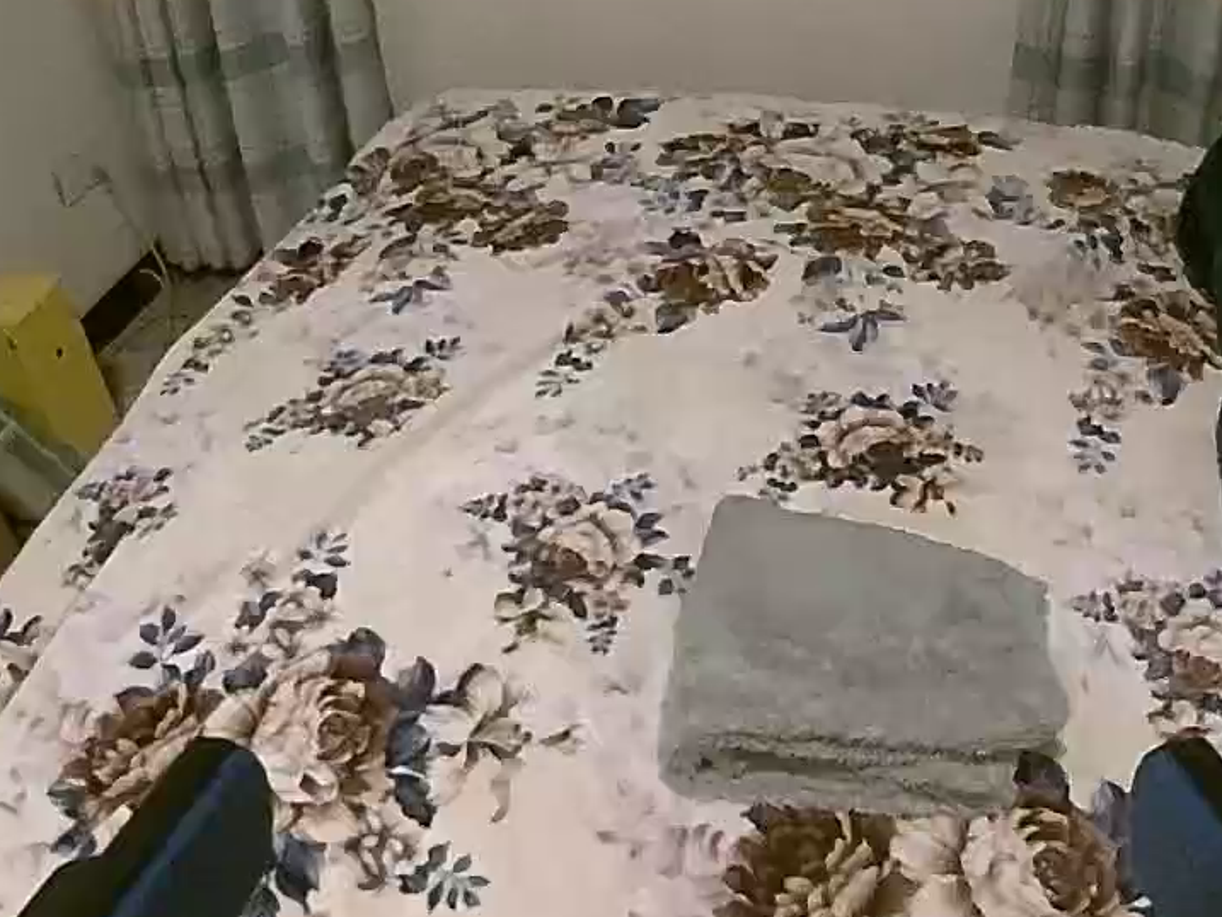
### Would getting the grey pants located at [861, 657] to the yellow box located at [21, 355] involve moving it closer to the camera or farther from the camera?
Farther.

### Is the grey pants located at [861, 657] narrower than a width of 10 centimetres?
No.

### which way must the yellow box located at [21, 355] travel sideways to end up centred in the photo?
Right.

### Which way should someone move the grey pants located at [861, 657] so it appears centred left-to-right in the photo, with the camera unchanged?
Left.

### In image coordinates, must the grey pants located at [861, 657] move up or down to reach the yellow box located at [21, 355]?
Up.

